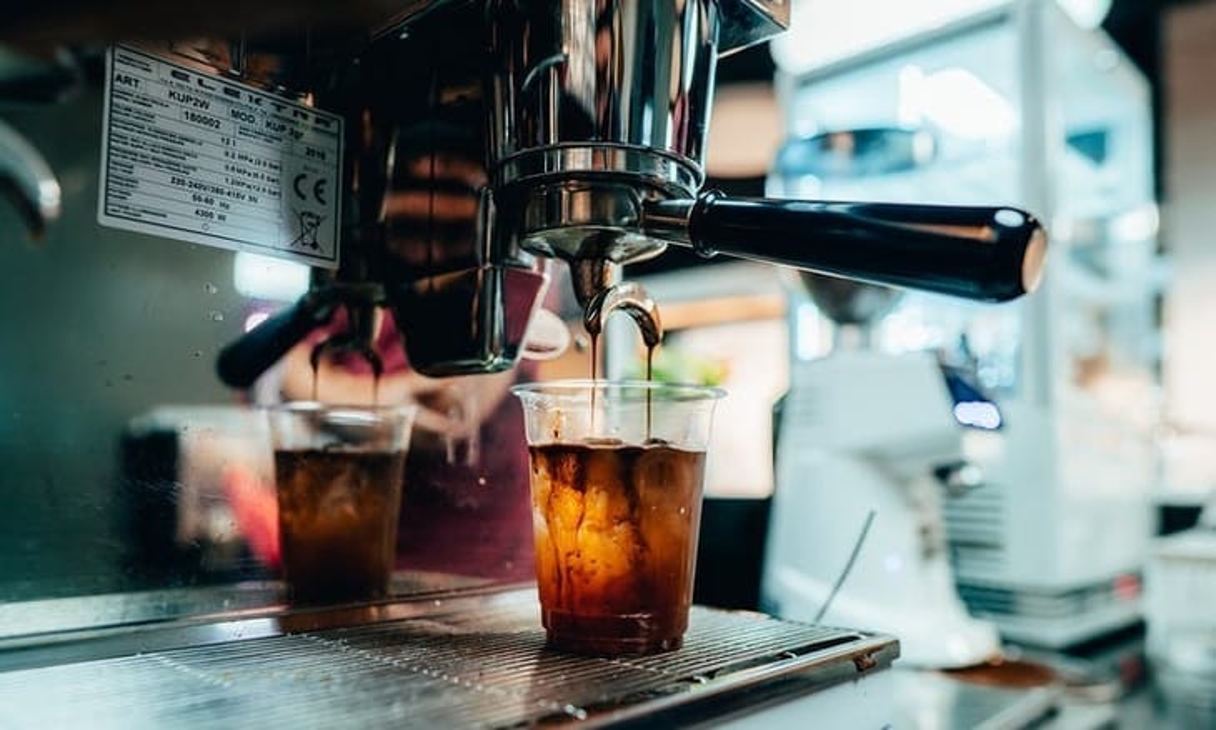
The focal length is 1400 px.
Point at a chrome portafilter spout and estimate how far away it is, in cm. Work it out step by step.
Pixel: (630, 307)
Opposite edges: (588, 302), (662, 320)
Apparent span = √((662 − 588)² + (320 − 302)²) = 76 px
Actual span ≈ 2.9 cm
Depth = focal length × actual span / apparent span = 1400 × 2.9 / 76 = 53.4 cm
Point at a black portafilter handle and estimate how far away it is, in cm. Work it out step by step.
Pixel: (867, 240)
Opposite edges: (643, 217), (1043, 260)
Apparent span = √((1043 − 643)² + (260 − 217)²) = 402 px
Actual span ≈ 13.7 cm
Depth = focal length × actual span / apparent span = 1400 × 13.7 / 402 = 47.7 cm
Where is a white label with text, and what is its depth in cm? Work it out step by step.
Pixel: (217, 162)
Opposite edges: (105, 114), (337, 214)
Apparent span = √((337 − 105)² + (214 − 114)²) = 253 px
Actual span ≈ 10.5 cm
Depth = focal length × actual span / apparent span = 1400 × 10.5 / 253 = 58.1 cm
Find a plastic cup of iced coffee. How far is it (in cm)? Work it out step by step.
Pixel: (615, 510)
Opposite edges: (615, 654), (618, 384)
Apparent span = √((618 − 615)² + (654 − 384)²) = 270 px
Actual span ≈ 10.4 cm
Depth = focal length × actual span / apparent span = 1400 × 10.4 / 270 = 53.9 cm
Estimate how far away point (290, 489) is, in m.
0.61
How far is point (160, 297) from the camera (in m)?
0.59
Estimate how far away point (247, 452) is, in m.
0.61
